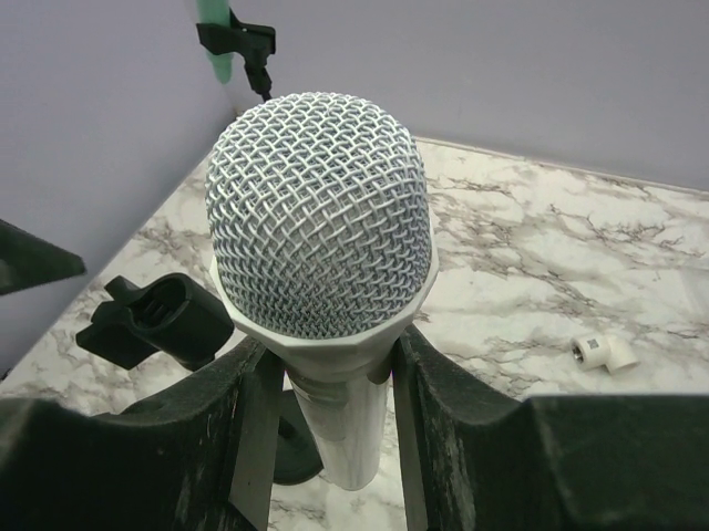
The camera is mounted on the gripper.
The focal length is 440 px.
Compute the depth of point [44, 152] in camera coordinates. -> The range from the camera to point [44, 152] is 26 inches.
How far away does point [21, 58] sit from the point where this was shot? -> The distance from the camera to point [21, 58] is 24 inches.
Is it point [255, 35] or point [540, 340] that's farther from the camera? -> When point [255, 35] and point [540, 340] are compared by camera distance, the farther is point [540, 340].
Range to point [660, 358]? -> Point [660, 358] has a depth from the camera of 19 inches.
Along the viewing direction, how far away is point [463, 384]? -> The distance between the lens and point [463, 384] is 3 inches.
